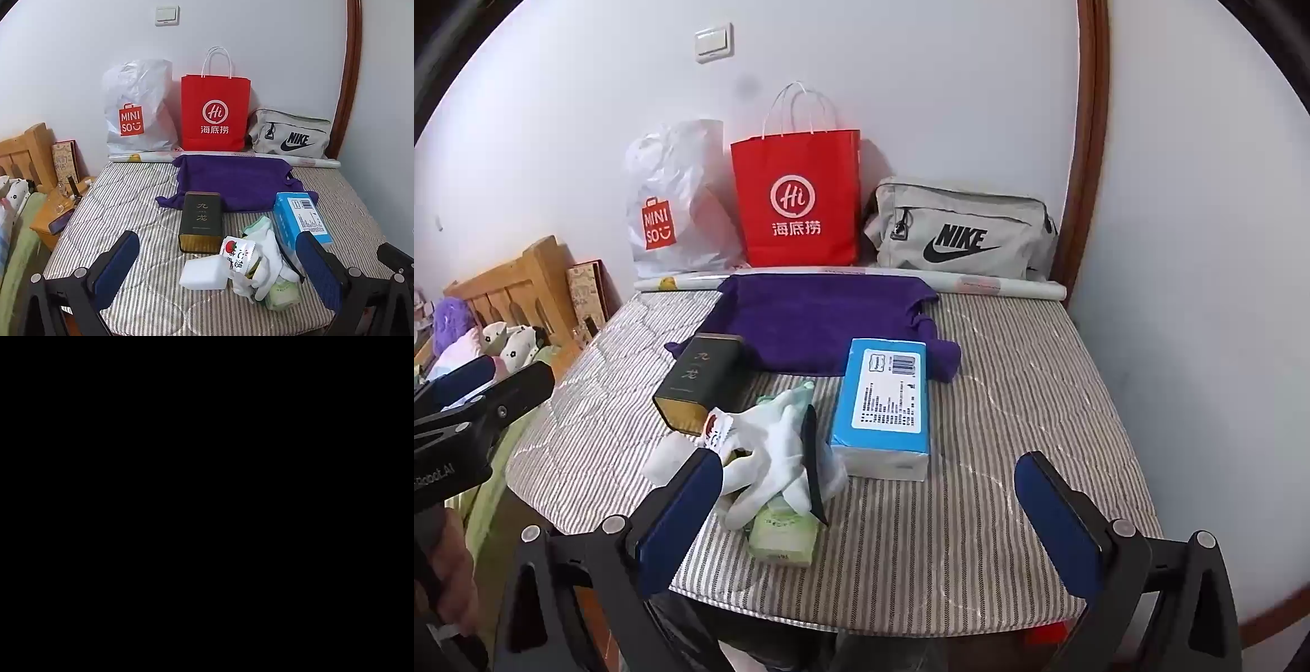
Answer this for the image: the spot at pixel (x=285, y=107) closer to the camera than the striped mattress at (x=124, y=193)? Yes or no?
no
I wonder if the spot at pixel (x=308, y=307) is further away from the camera than the spot at pixel (x=67, y=130). Yes or no?
no
Tell me whether the spot at pixel (x=208, y=115) is closer to the camera than the spot at pixel (x=113, y=311). Yes or no?
no
Find the depth of the spot at pixel (x=163, y=175). A rough figure will do. Use a full sentence.
The range from the camera to the spot at pixel (x=163, y=175) is 0.57 m.
Report the depth value at the spot at pixel (x=120, y=174). A rough figure will do. Use a full sentence.
From the viewpoint of this photo, the spot at pixel (x=120, y=174) is 0.56 m away.
distance from the striped mattress at (x=124, y=193) to the spot at pixel (x=113, y=311)? A rough figure will do. Use a full sentence.
Going straight from the striped mattress at (x=124, y=193) to the spot at pixel (x=113, y=311) covers 0.32 m.
